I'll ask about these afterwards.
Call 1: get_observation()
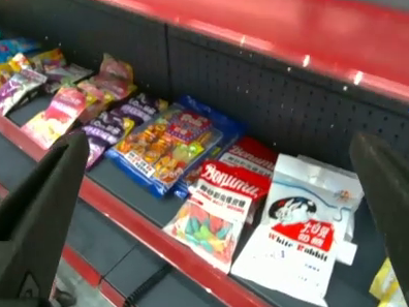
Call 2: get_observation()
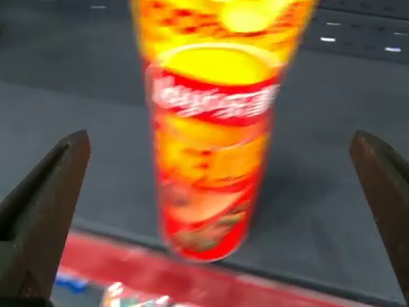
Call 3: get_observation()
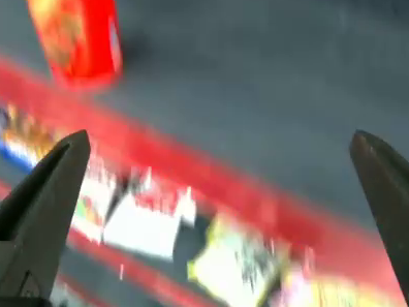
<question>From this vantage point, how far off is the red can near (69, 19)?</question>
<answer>22.8 cm</answer>
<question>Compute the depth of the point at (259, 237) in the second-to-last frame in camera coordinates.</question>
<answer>25.8 cm</answer>
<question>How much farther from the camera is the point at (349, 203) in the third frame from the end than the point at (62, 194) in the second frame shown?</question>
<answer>45.1 cm</answer>
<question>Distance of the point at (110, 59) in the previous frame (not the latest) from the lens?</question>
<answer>40.0 cm</answer>
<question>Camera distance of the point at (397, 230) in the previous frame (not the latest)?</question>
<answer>9.8 cm</answer>
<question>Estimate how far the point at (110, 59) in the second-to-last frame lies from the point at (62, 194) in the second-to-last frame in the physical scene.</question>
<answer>33.0 cm</answer>
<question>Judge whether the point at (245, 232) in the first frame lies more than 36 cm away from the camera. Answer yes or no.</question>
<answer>yes</answer>
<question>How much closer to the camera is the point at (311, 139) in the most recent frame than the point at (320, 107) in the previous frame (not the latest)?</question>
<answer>7.9 cm</answer>
